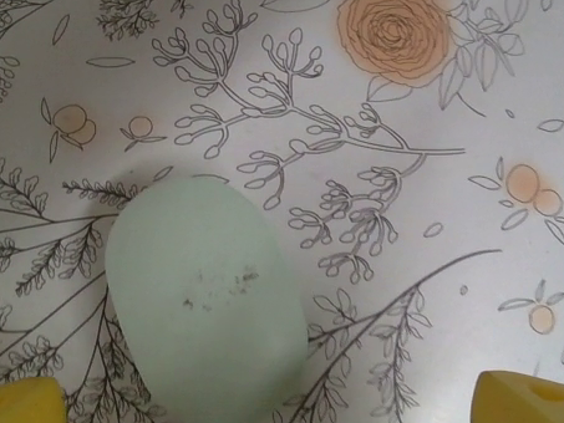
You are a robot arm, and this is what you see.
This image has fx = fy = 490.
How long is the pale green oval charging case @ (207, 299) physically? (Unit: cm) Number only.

5.9

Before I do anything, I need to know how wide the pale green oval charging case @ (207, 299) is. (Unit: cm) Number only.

4.0

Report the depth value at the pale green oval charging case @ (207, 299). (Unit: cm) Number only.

10.8

